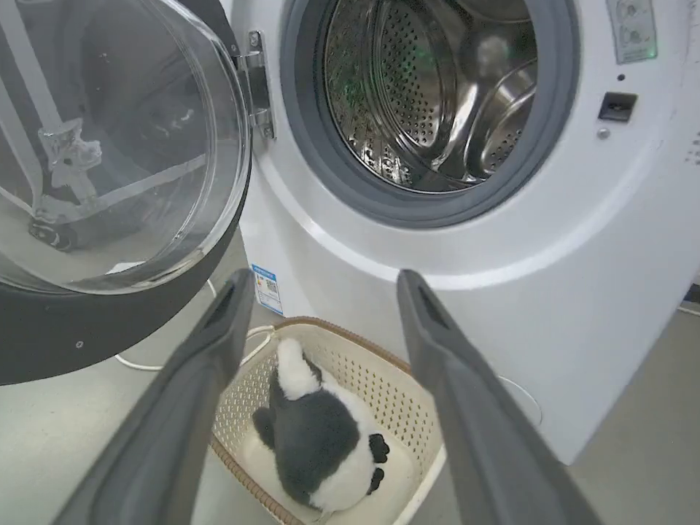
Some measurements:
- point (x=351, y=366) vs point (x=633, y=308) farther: Point (x=351, y=366).
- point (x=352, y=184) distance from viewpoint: 19.9 in.
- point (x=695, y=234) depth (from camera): 11.7 in.
